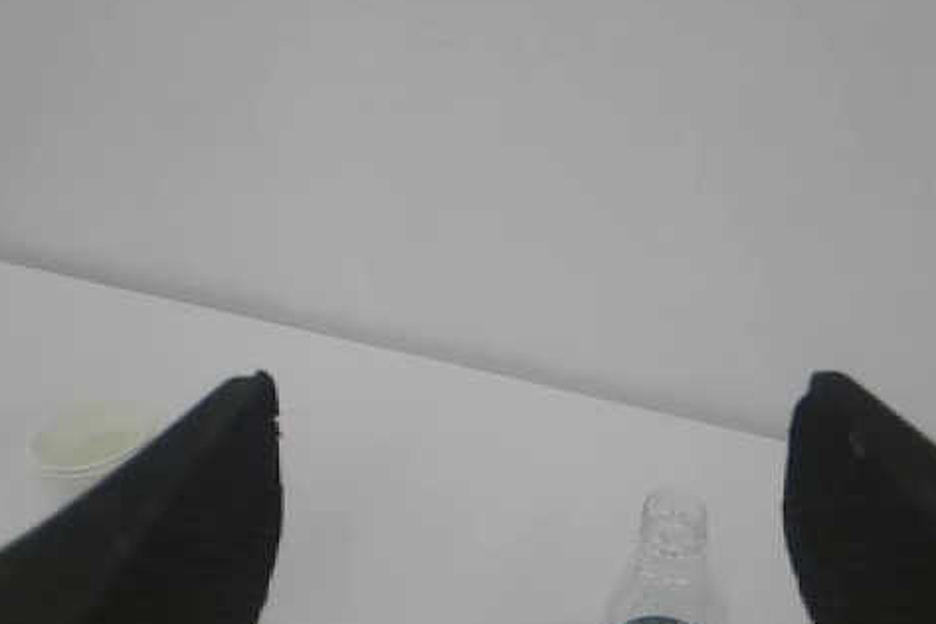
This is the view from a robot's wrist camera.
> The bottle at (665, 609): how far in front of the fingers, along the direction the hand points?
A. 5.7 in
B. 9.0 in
B
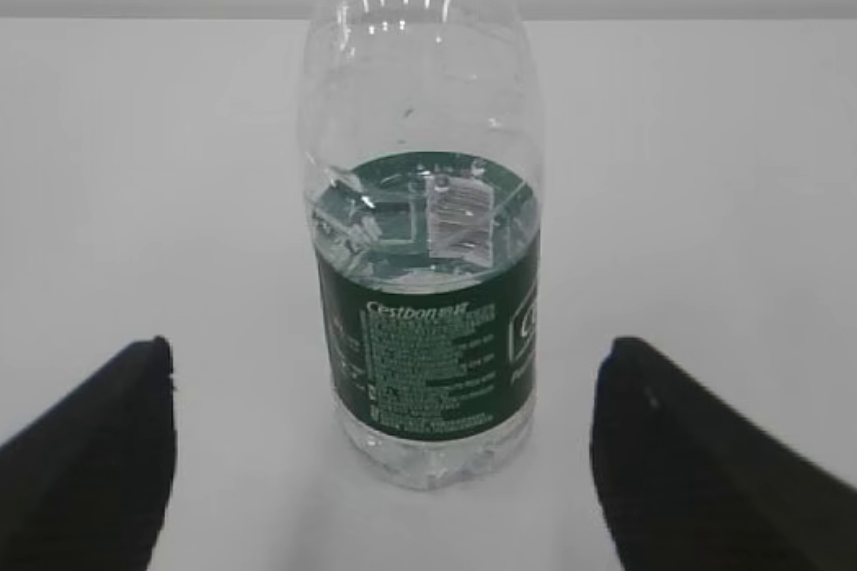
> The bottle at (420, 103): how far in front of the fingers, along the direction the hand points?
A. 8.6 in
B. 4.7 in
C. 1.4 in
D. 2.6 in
D
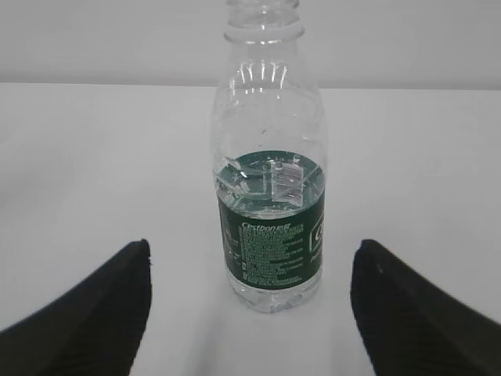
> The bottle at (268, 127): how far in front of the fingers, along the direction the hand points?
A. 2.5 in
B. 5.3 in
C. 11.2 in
A
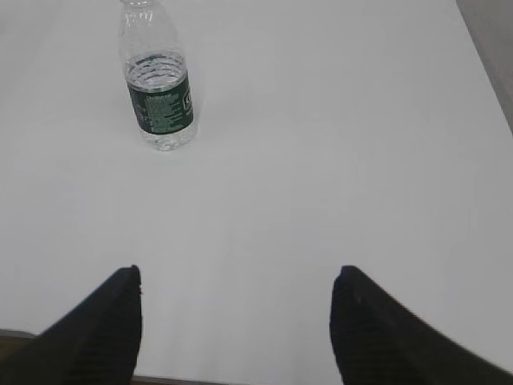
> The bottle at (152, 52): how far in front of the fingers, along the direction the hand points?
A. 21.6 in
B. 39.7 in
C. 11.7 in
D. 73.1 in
C
